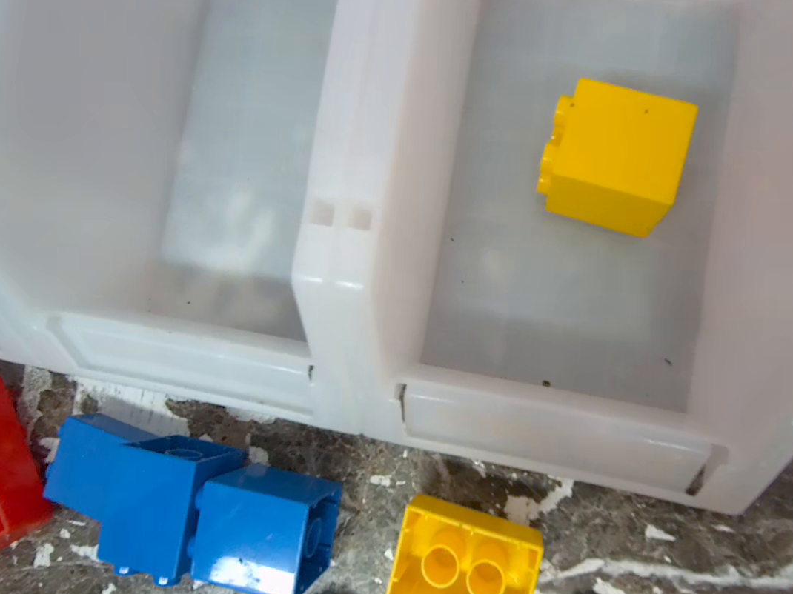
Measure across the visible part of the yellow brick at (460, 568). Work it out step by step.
Real span ≈ 4.8 cm
Opposite edges: (396, 549), (535, 592)
Span in pixels = √((535 - 396)² + (592 - 549)²) = 145 px
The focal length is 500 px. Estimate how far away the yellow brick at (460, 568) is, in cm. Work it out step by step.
Distance from the camera = focal length × real span / span in pixels = 500 × 4.8 / 145 = 16.6 cm
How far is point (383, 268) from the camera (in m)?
0.126
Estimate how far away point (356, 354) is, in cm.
13.7
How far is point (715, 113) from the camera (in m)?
0.186
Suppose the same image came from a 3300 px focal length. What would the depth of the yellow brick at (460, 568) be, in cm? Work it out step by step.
Distance from the camera = focal length × real span / span in pixels = 3300 × 4.8 / 145 = 109.2 cm
